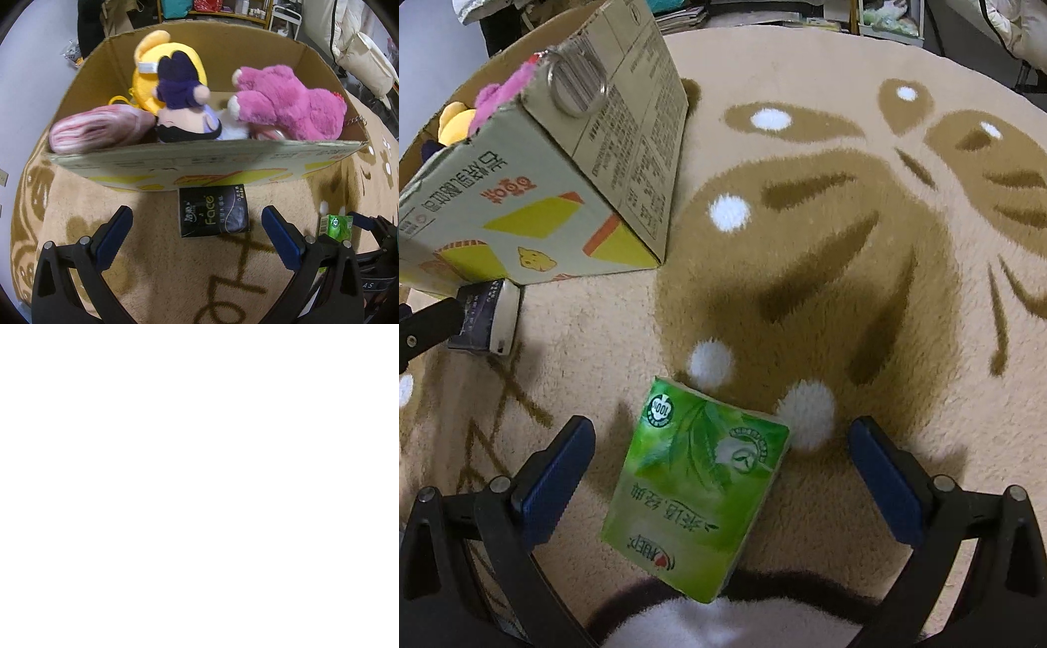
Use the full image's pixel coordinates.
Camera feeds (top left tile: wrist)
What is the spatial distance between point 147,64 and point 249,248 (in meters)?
0.204

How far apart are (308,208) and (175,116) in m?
0.185

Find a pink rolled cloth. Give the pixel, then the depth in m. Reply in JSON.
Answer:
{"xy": [99, 130], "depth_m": 0.051}

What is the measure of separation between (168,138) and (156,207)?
7.5 centimetres

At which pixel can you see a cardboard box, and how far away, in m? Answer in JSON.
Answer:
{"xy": [199, 159], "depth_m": 0.070}

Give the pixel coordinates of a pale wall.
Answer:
(30, 74)

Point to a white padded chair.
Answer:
[368, 57]

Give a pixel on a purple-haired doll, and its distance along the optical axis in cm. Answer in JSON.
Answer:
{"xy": [182, 99], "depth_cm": 10.9}

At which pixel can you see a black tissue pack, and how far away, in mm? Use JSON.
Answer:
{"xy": [214, 211], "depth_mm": 132}

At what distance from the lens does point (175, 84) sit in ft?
0.332

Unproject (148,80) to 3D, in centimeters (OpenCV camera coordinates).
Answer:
(-4.6, -7.8, 12.6)

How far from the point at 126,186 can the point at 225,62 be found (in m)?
0.177

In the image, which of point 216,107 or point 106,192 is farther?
point 216,107

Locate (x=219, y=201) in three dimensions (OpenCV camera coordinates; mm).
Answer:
(20, 35, 135)

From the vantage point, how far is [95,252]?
2.09 inches

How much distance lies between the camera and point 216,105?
0.197 meters

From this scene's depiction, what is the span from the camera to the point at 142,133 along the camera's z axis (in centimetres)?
8.0

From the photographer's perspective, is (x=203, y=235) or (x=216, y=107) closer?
(x=203, y=235)

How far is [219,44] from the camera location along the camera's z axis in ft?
0.435

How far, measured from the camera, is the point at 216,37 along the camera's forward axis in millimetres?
122

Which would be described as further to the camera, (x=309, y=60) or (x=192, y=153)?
(x=309, y=60)

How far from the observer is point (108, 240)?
66 millimetres

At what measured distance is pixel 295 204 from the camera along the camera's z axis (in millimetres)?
153
